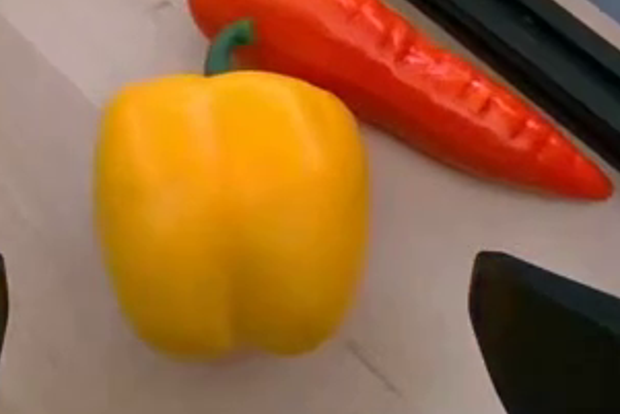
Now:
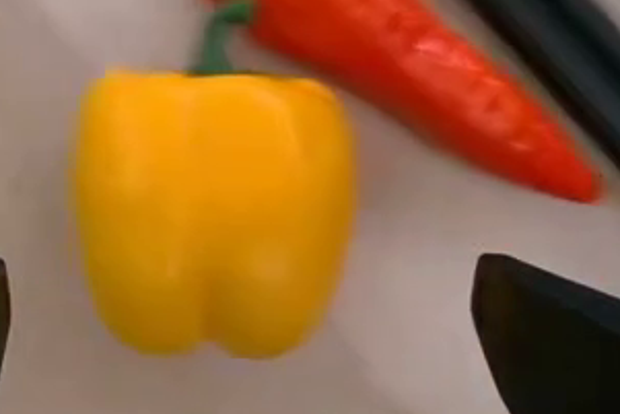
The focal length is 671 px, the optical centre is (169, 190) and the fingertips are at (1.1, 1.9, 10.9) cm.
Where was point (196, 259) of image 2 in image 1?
[219, 251]
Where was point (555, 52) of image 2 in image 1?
[536, 58]
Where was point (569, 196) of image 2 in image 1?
[576, 195]
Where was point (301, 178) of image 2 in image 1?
[315, 158]
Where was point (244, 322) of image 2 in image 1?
[271, 316]
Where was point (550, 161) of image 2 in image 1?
[551, 157]
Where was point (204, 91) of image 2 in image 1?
[215, 87]
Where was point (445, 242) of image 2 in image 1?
[457, 254]
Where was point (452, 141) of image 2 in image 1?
[452, 148]
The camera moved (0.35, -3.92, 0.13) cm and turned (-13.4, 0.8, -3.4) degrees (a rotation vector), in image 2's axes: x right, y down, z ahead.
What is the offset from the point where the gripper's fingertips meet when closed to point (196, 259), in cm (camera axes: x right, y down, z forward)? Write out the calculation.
In image 1: (219, 251)
Lens distortion: small
Corrected for the turn = (219, 251) rotated by (13.4, -0.8, 3.4) degrees = (211, 96)
Disparity in y = 96 − 259 = -163 px
Pixels from centre = 96 − 190 = -94 px
Depth = (focal length × move down − pixels from centre × move ahead) / disparity = (671 × (-3.92) − (-94) × 0.13) / (-163) = (-2630.32 − (-12.22)) / (-163) = -2618.1 / (-163) = 16.1 cm
Right of the camera = (x − centre x) × depth / focal length = (196 − 169) × 16.1 / 671 = 0.6 cm
Down from the camera = (y − centre y) × depth / focal length = (259 − 190) × 16.1 / 671 = 1.7 cm
From the fingertips = (right, down, depth) − fingertips = (0.6, 1.7, 16.1) − (1.1, 1.9, 10.9) = (-0.5, -0.2, 5.2) cm
Between the fingers? no
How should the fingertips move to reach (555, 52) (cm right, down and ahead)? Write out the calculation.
In image 1: (536, 58)
Lens distortion: small
Corrected for the turn = (536, 58) rotated by (13.4, -0.8, 3.4) degrees = (563, -90)
Disparity in y = -90 − 52 = -142 px
Pixels from centre = -90 − 190 = -280 px
Depth = (focal length × move down − pixels from centre × move ahead) / disparity = (671 × (-3.92) − (-280) × 0.13) / (-142) = (-2630.32 − (-36.4)) / (-142) = -2593.92 / (-142) = 18.3 cm
Right of the camera = (x − centre x) × depth / focal length = (555 − 169) × 18.3 / 671 = 10.5 cm
Down from the camera = (y − centre y) × depth / focal length = (52 − 190) × 18.3 / 671 = -3.8 cm
From the fingertips = (right, down, depth) − fingertips = (10.5, -3.8, 18.3) − (1.1, 1.9, 10.9) = (9.4, -5.7, 7.4) cm
Between the fingers? no
